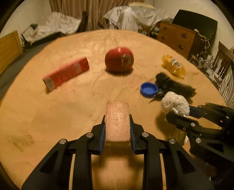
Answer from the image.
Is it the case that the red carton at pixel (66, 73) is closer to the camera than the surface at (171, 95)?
no
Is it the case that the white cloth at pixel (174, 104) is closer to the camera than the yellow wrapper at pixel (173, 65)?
yes
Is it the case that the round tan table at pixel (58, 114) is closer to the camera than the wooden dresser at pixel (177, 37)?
yes
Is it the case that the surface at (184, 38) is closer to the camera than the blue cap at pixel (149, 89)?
no
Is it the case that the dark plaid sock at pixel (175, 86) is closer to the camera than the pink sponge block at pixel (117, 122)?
no
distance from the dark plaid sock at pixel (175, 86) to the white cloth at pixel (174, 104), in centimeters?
8.1 cm
